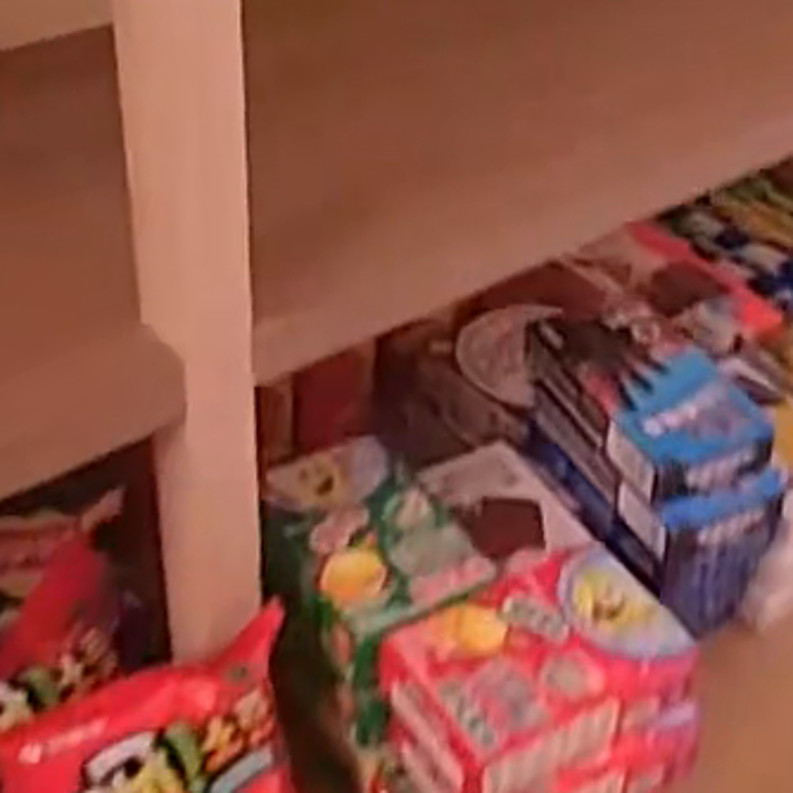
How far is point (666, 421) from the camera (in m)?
0.860
